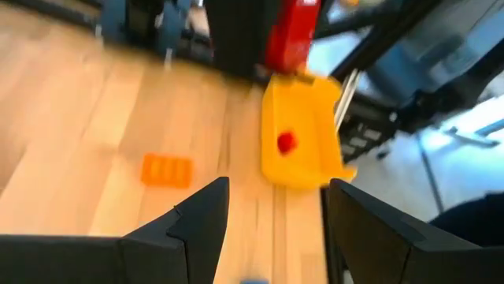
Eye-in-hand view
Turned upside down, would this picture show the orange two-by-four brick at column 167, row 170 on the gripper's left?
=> no
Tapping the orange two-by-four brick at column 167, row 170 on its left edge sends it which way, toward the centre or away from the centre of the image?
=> toward the centre
